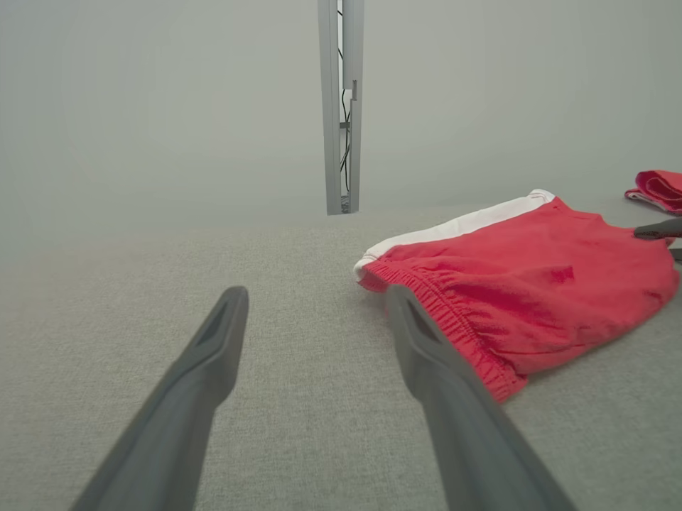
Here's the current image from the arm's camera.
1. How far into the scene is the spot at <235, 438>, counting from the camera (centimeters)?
18.8cm.
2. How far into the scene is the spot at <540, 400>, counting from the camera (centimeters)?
20.7cm.
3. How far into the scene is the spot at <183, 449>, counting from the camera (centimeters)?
5.8cm.
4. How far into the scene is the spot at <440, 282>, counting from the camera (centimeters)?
22.4cm.
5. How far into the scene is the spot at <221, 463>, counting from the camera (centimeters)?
17.7cm.
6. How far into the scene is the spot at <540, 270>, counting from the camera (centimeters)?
26.7cm.
